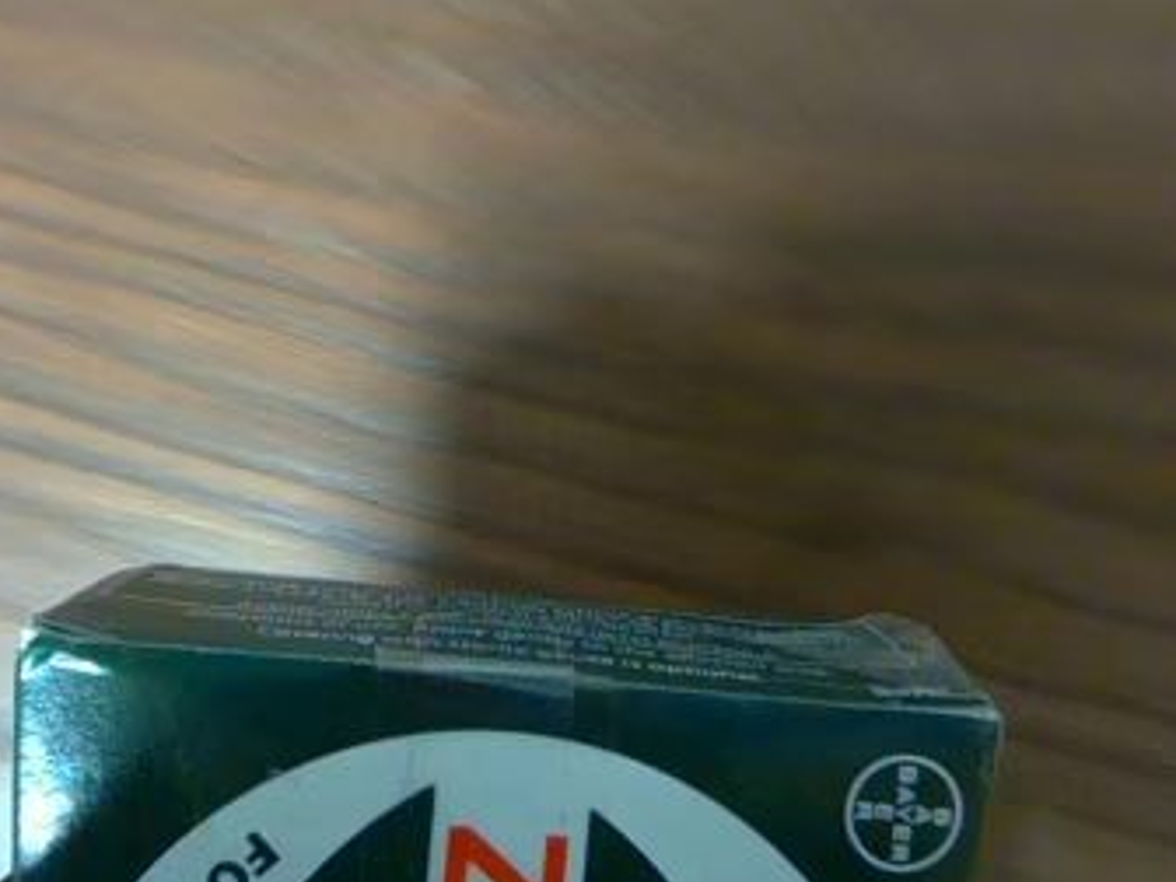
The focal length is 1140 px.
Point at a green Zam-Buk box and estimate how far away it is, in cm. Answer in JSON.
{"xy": [495, 866], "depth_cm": 7.2}
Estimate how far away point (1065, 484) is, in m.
0.110
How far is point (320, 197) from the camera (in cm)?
12.3
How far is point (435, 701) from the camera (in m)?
0.071
